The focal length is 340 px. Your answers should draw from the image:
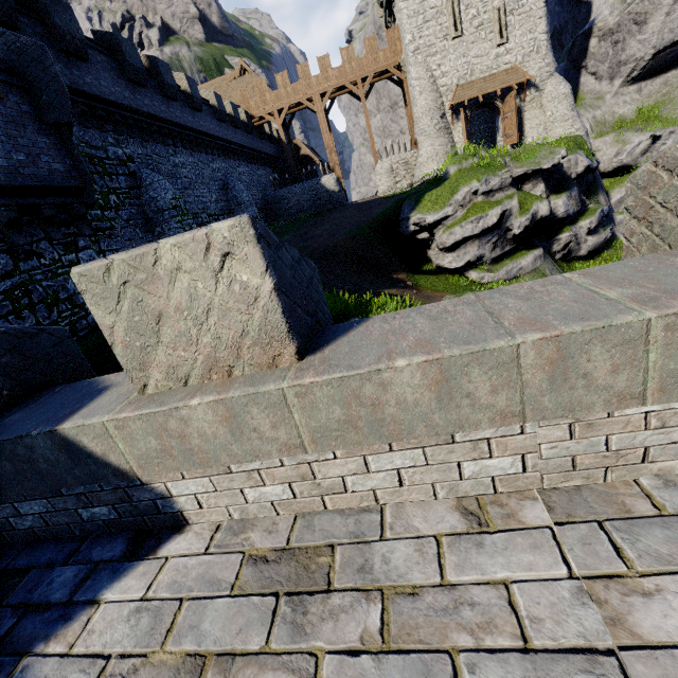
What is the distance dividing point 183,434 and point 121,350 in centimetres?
77

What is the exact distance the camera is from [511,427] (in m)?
1.99

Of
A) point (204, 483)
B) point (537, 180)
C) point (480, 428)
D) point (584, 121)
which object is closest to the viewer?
point (480, 428)

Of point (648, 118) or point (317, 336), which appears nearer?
point (317, 336)

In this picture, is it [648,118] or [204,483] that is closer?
[204,483]

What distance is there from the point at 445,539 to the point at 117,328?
2.53 meters

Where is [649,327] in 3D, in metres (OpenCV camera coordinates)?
(1.53, -0.05, 1.67)

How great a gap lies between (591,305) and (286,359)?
1846 mm

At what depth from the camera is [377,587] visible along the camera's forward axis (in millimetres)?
1886

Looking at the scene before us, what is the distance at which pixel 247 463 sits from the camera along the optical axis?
2346 mm

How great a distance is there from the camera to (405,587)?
184cm

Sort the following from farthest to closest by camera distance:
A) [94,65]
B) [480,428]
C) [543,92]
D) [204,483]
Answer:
[543,92]
[94,65]
[204,483]
[480,428]

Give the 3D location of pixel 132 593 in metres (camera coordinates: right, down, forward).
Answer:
(-1.36, 1.68, 2.24)

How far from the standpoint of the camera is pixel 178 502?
259 cm

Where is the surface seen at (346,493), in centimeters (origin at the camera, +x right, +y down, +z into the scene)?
(6, 107, 235)

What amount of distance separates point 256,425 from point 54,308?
9.53m

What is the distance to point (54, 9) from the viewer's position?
42.0 feet

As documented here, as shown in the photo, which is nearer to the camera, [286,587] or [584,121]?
[286,587]

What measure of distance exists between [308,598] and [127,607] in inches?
48.3

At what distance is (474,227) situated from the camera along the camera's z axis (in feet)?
56.0

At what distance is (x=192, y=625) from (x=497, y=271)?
19.7 meters

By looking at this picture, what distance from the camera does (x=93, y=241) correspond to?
13602 mm

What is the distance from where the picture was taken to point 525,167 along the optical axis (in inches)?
732
